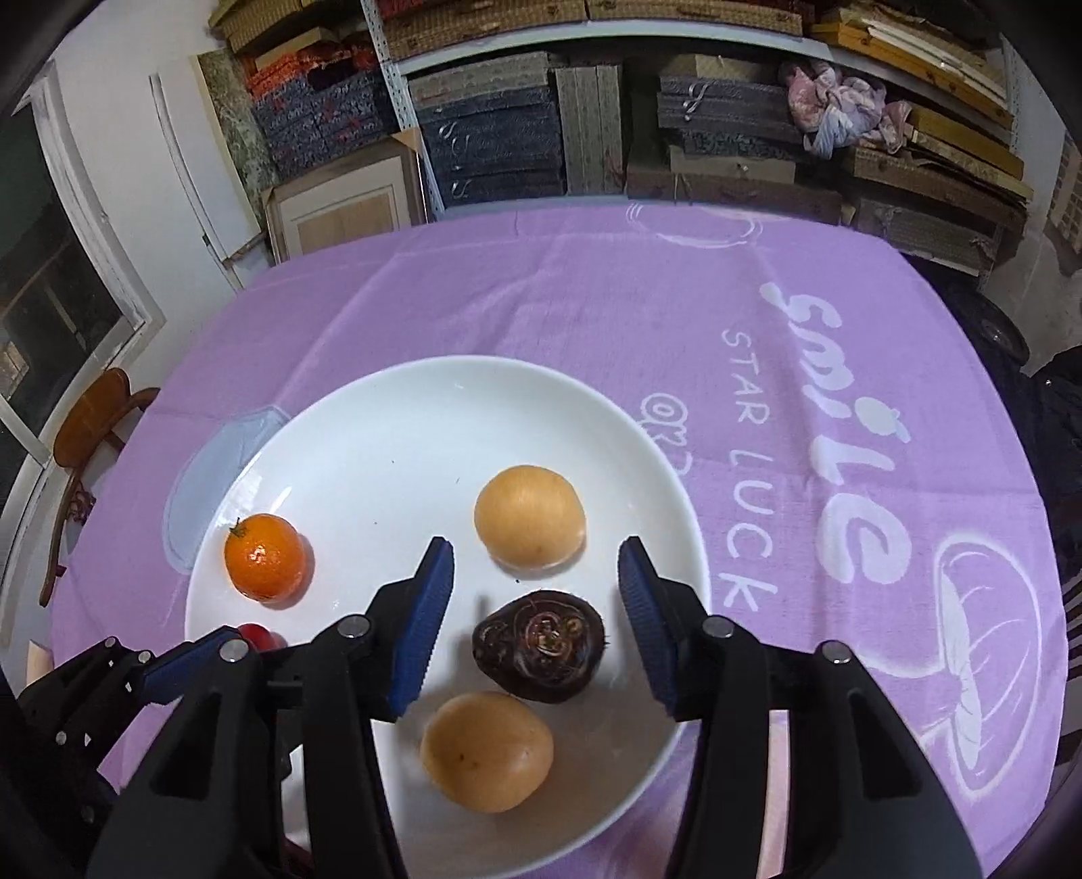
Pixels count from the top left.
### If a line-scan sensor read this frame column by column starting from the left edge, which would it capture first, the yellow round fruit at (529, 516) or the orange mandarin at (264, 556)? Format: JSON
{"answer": "the orange mandarin"}

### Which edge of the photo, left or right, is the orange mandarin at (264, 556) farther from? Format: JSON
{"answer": "right"}

